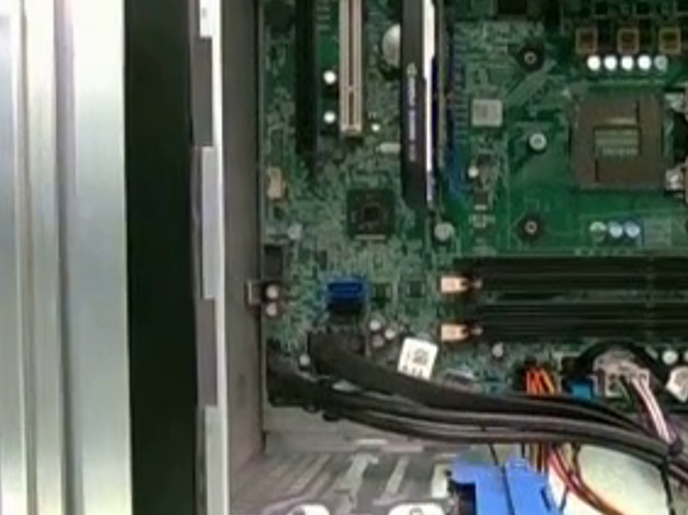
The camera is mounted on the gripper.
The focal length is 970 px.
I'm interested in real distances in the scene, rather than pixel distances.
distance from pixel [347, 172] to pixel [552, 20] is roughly 11 cm
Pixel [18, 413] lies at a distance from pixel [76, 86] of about 16 cm.
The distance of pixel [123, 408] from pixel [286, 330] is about 9 cm.
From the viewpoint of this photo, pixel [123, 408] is 47 cm away.
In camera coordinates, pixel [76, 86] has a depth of 47 cm.
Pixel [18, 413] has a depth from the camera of 47 cm.
